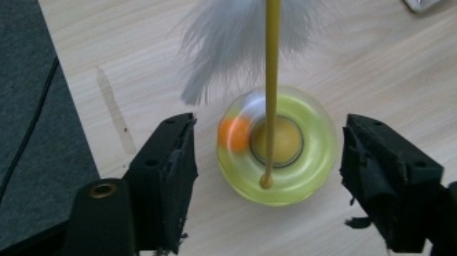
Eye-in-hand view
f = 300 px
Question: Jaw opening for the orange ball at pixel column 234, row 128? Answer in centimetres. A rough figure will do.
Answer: 2 cm

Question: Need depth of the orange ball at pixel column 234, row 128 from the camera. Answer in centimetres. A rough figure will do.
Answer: Maybe 21 cm.

